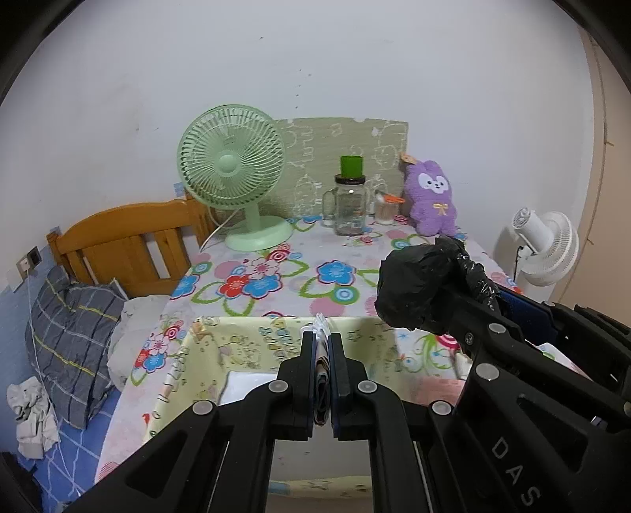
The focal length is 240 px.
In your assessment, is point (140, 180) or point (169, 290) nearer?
point (140, 180)

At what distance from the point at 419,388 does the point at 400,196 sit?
569mm

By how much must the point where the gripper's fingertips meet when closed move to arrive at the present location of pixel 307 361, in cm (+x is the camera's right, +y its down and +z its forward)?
(-0.4, 0.0, -3.7)

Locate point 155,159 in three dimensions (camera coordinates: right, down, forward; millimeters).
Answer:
(-485, -347, 542)

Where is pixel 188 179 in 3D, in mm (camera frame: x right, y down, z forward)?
(-256, -191, 404)

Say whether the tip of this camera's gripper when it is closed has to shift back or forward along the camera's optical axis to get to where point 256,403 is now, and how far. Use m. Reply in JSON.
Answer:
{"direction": "back", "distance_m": 0.062}

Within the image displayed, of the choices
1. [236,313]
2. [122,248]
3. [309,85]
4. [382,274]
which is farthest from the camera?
[122,248]

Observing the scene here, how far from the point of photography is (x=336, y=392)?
0.08m

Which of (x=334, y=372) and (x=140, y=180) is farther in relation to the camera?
(x=140, y=180)

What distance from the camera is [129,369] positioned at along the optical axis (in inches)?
14.44

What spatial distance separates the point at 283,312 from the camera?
1.225ft

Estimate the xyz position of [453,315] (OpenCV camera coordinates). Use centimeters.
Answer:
(6.0, 1.8, 9.4)

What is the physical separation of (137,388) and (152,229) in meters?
0.57

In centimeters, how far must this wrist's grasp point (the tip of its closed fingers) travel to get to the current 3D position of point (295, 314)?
24.1

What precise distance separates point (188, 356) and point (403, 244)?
491 mm

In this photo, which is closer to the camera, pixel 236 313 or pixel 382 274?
pixel 382 274

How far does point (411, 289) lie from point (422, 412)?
0.06 metres

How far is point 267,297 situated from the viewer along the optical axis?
40.3 cm

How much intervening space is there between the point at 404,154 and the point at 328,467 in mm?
699

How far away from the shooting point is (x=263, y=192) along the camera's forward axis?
461 mm

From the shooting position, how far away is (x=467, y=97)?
0.47 m

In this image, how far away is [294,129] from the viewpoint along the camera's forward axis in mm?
550

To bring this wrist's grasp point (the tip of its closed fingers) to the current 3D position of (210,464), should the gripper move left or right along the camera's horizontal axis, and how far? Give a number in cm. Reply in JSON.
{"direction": "left", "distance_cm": 3.0}

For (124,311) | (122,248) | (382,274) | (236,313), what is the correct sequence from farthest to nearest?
(122,248), (124,311), (236,313), (382,274)

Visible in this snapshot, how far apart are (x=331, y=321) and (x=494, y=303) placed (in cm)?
15.2

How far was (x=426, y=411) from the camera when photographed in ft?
0.21

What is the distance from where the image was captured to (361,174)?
0.51 metres
